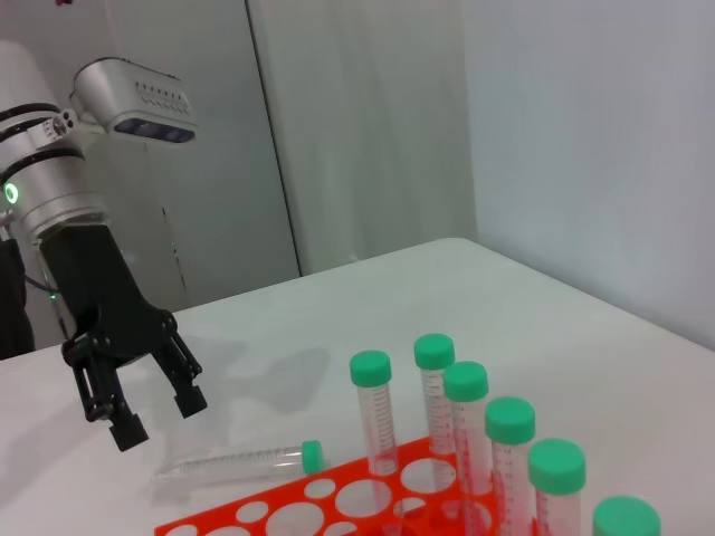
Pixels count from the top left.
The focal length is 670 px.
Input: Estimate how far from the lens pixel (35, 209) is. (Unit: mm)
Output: 422 mm
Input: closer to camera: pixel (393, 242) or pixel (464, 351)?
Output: pixel (464, 351)
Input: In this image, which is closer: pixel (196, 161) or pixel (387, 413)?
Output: pixel (387, 413)
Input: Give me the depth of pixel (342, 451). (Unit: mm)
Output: 487 mm
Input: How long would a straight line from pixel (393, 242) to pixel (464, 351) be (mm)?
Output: 973 mm
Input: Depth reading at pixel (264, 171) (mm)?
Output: 2215 mm
